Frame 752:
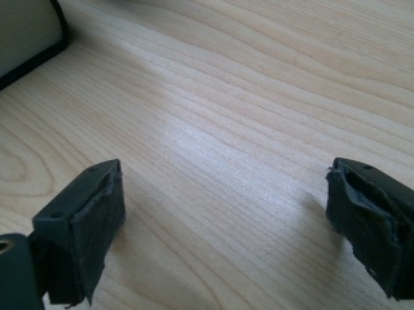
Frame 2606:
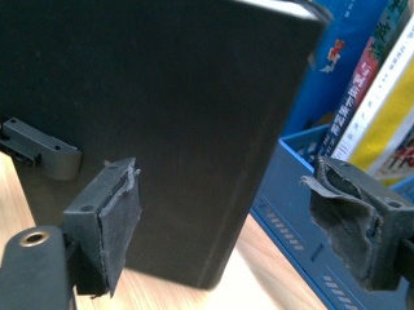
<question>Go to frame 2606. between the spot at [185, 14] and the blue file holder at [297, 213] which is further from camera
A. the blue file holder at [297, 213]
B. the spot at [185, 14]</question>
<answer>A. the blue file holder at [297, 213]</answer>
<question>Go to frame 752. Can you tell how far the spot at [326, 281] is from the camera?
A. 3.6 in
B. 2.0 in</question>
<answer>A. 3.6 in</answer>
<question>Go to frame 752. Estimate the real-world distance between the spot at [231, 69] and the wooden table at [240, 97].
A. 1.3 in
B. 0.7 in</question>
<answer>B. 0.7 in</answer>
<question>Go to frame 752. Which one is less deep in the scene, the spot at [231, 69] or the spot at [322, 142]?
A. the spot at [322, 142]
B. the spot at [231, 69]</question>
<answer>A. the spot at [322, 142]</answer>
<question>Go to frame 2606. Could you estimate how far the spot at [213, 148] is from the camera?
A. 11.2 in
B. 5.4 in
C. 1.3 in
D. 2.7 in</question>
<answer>B. 5.4 in</answer>
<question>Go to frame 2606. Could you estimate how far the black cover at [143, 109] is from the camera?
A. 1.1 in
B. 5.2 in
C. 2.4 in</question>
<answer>B. 5.2 in</answer>
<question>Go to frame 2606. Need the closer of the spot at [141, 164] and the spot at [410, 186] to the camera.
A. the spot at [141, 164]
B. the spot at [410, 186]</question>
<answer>A. the spot at [141, 164]</answer>
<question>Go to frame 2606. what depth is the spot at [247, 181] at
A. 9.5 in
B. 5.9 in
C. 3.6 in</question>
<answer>B. 5.9 in</answer>
